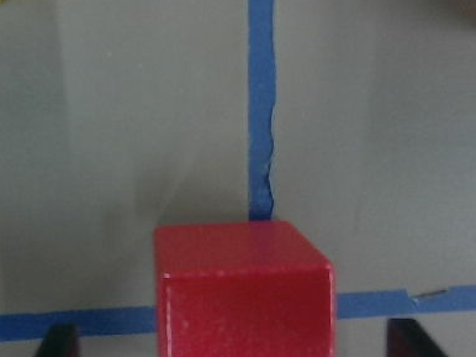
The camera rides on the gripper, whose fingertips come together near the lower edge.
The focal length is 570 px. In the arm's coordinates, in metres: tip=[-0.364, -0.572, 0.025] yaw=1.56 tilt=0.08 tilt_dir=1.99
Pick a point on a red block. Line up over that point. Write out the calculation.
Red block: pixel (243, 324)
Where the gripper would land: (228, 339)
Offset right in the picture ≈ 0.004 m
Offset up in the picture ≈ 0.005 m
Picture right, in the arm's axes = (cos(yaw), sin(yaw)) = (cos(1.56), sin(1.56)) = (0.011, 1.000)
Picture up, in the arm's axes = (-sin(yaw), cos(yaw)) = (-1.000, 0.011)
Move = offset right × picture right + offset up × picture up = 0.004 × (0.011, 1.000) + 0.005 × (-1.000, 0.011) = (-0.005, 0.004) m
Goal = tip + move = (-0.364, -0.572) + (-0.005, 0.004) = (-0.369, -0.568) m
Distance to move = √((-0.005)² + 0.004²) = 0.006 m
Lined up before moving (within 0.02 m)? 0.006 < 0.02, so yes
